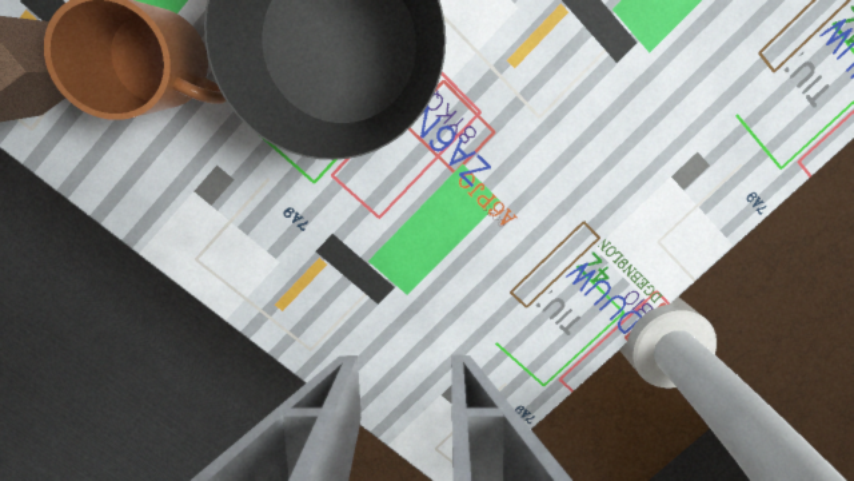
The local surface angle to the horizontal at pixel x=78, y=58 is 90°.
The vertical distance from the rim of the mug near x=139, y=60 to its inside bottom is 9.7 cm.
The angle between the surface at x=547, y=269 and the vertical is 90°.
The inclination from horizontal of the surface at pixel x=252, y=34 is 79°.
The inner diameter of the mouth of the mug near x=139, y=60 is 7.8 cm.
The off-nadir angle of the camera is 17°.
